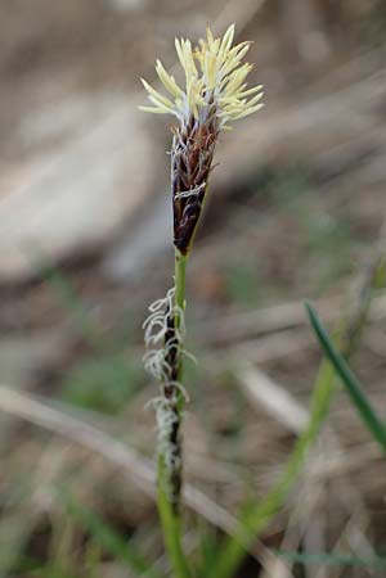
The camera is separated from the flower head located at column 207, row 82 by 0.11 m.
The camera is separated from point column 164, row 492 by 0.15 m.
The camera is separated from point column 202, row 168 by 0.11 m.
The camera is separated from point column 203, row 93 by 0.11 m.
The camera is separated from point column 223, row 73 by 0.11 m.
